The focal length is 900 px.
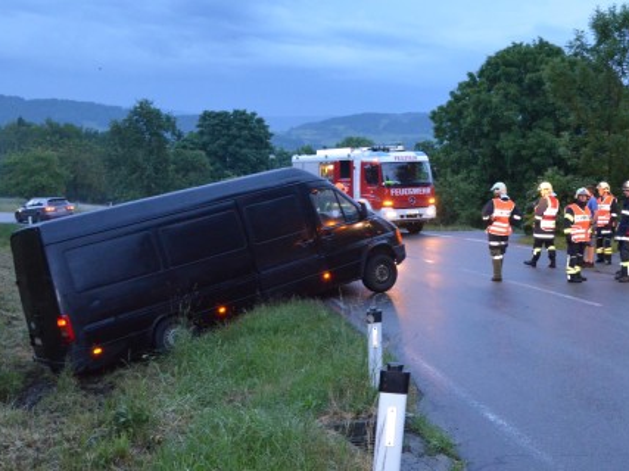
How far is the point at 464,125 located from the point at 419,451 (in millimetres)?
42245

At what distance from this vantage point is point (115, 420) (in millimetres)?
6979

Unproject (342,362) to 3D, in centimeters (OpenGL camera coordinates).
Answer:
(25, -115, -818)

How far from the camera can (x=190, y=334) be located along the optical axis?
38.8ft

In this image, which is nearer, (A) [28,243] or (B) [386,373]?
(B) [386,373]

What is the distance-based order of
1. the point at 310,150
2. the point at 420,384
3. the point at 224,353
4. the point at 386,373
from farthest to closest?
the point at 310,150
the point at 224,353
the point at 420,384
the point at 386,373

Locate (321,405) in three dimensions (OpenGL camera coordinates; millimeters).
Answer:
(60, -1341, -7143)

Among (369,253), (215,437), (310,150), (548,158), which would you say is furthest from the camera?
(310,150)

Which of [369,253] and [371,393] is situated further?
[369,253]

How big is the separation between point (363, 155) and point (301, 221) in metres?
17.6

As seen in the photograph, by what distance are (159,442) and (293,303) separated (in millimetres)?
6742

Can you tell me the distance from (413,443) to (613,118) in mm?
20594

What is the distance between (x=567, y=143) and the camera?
27.1 metres

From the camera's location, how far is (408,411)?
284 inches

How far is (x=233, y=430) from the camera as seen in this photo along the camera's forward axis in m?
6.04

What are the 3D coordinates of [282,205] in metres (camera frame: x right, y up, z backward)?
(-0.49, 0.46, -13.87)

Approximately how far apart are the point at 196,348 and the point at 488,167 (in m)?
37.2

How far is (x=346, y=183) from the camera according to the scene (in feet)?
104

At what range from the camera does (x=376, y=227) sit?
51.1 feet

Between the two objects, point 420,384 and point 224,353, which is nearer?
point 420,384

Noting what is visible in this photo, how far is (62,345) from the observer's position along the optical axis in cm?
1146

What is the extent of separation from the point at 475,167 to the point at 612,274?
30.4m

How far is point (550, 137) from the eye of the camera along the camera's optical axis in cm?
4107
